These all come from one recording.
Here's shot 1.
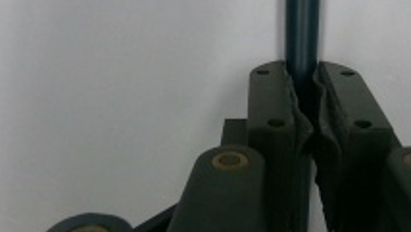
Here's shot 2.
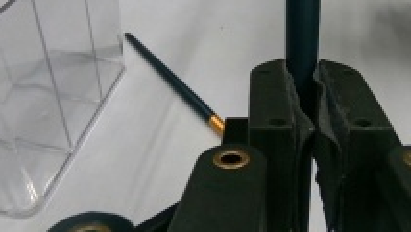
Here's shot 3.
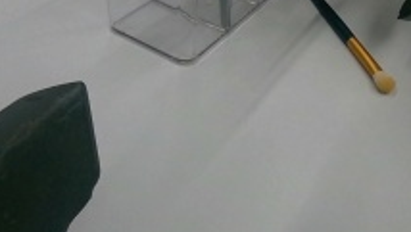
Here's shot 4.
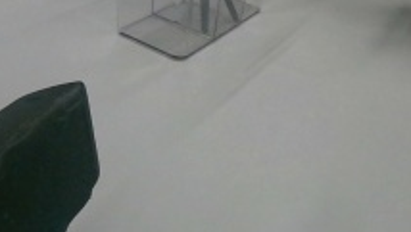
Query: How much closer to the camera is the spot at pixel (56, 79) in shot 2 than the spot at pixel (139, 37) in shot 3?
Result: 4.2cm.
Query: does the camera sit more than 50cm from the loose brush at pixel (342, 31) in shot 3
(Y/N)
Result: N.
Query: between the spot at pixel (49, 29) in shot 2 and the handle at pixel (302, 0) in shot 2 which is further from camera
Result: The spot at pixel (49, 29) in shot 2.
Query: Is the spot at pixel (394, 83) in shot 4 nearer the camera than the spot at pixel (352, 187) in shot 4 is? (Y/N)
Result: N.
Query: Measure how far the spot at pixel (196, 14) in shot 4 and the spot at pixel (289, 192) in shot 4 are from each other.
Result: 14.0cm.
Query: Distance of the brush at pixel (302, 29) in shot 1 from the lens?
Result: 9.5cm.
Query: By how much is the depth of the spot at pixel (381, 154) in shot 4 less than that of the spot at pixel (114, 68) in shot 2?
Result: 4.1cm.
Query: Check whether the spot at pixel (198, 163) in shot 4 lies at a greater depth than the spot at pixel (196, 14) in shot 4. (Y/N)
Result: N.
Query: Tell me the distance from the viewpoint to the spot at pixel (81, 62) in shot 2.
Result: 23.4cm.
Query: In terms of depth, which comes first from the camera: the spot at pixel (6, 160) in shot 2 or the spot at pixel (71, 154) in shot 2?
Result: The spot at pixel (6, 160) in shot 2.
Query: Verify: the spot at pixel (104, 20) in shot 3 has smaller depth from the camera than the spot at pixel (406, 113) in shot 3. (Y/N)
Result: N.
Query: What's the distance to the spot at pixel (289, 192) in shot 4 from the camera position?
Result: 21.2cm.
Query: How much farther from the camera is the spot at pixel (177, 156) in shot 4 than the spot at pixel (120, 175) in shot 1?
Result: 10.9cm.
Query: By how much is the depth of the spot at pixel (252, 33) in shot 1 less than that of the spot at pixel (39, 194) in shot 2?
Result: 11.4cm.
